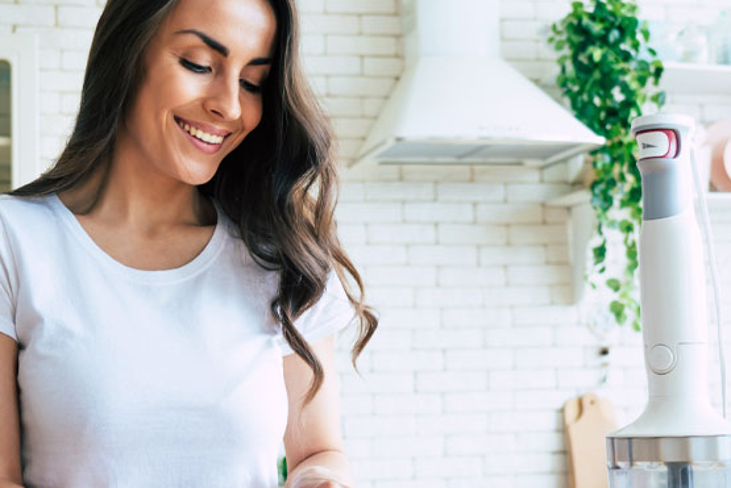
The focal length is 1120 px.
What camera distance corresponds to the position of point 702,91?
4.07 m

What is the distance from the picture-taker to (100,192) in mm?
1599

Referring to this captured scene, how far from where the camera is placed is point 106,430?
141 cm

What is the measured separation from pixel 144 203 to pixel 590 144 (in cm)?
215

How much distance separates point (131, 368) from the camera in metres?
1.44

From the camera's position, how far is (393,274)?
3.75m

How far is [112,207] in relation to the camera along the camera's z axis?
5.21 ft

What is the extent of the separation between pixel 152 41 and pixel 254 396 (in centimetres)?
50

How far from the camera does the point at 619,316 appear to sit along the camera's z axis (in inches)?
146

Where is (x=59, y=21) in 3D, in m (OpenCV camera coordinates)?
(-0.99, -0.72, 3.60)

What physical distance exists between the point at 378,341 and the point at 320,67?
94 cm

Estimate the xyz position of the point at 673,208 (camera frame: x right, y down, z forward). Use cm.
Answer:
(35, -4, 127)

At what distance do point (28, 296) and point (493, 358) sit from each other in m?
2.56

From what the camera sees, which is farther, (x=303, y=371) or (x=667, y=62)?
(x=667, y=62)

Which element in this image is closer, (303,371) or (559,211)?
(303,371)

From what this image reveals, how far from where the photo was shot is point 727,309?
405cm

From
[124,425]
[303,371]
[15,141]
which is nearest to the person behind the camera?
[124,425]

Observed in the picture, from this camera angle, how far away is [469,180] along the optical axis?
3.85m

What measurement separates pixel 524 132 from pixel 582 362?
933 millimetres

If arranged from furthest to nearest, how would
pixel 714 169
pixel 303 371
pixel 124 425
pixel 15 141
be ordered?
1. pixel 714 169
2. pixel 15 141
3. pixel 303 371
4. pixel 124 425

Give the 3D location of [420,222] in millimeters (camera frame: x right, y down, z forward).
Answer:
(186, -71, 3792)

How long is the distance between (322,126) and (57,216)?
1.36ft

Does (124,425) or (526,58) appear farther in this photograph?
(526,58)
